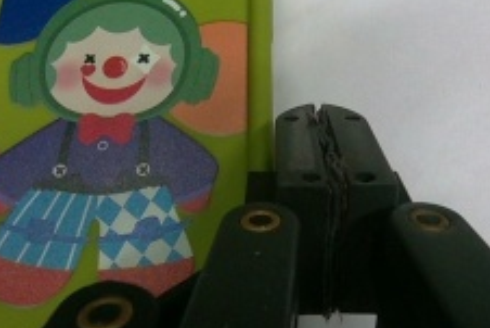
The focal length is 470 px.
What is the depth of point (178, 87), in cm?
11.0
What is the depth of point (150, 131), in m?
0.105
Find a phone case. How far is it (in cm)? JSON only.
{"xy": [98, 142], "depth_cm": 10.4}
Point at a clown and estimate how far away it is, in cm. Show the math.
Location: (109, 168)
Edge pixels: (20, 143), (208, 153)
Size in pixels = sqrt((208 - 20)^2 + (153 - 143)^2) = 188 px
True size ≈ 4.2 cm
Distance from the camera = focal length * true size / size in pixels = 470 * 4.2 / 188 = 10.5 cm
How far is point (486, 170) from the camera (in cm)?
11.3
